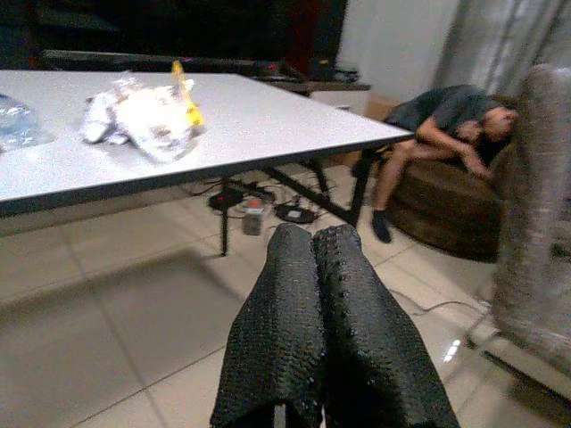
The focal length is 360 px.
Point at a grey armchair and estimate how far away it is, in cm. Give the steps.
Position in the image: (535, 223)
Edge pixels: (530, 69), (530, 351)
Apparent size = 351 - 69 = 282 px
Real size ≈ 58.4 cm
Depth = focal length * real size / apparent size = 360 * 58.4 / 282 = 74.6 cm
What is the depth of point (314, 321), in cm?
6.1
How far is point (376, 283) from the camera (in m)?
0.071
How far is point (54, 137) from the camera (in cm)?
50.0
